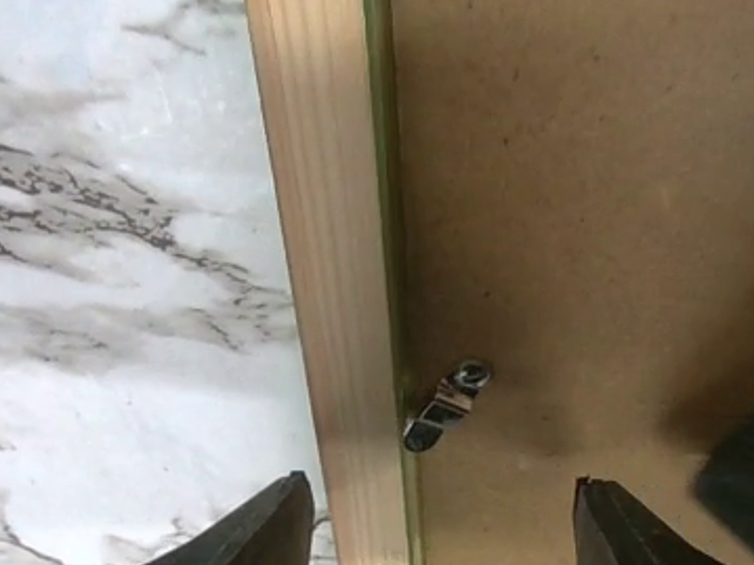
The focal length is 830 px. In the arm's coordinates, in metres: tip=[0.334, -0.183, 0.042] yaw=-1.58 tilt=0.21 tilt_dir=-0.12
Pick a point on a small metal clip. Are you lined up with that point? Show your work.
Small metal clip: at (452, 398)
Going straight down, the gripper lands at: (449, 447)
Error right in the picture ≈ 0.001 m
Error up in the picture ≈ 0.014 m
Picture right, in the arm's axes = (cos(yaw), sin(yaw)) = (cos(-1.58), sin(-1.58)) = (-0.009, -1.000)
Picture up, in the arm's axes = (-sin(yaw), cos(yaw)) = (1.000, -0.009)
Move = error right × picture right + error up × picture up = 0.001 × (-0.009, -1.000) + 0.014 × (1.000, -0.009) = (0.014, -0.001) m
New position = tip + move = (0.334, -0.183) + (0.014, -0.001) = (0.348, -0.184) m
Length of the move = √(0.014² + (-0.001)²) = 0.014 m
Lined up (within 0.02 m)? 0.014 < 0.02, so yes
